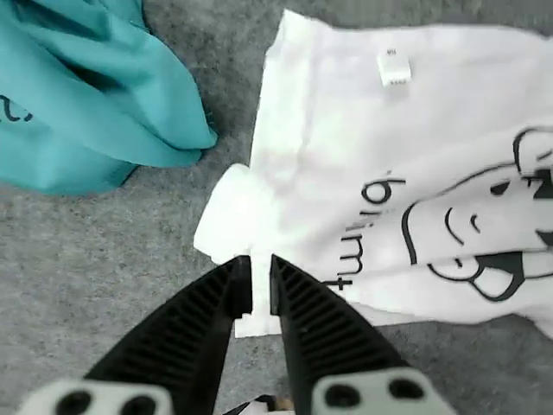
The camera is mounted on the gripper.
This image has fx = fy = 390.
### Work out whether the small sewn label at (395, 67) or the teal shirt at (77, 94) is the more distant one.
the small sewn label

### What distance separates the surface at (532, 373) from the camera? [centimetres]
23.7 cm

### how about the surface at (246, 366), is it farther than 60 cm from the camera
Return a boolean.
false

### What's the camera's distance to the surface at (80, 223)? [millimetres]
235 mm

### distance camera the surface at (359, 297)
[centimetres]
22.7 cm

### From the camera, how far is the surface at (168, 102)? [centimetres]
17.9 cm

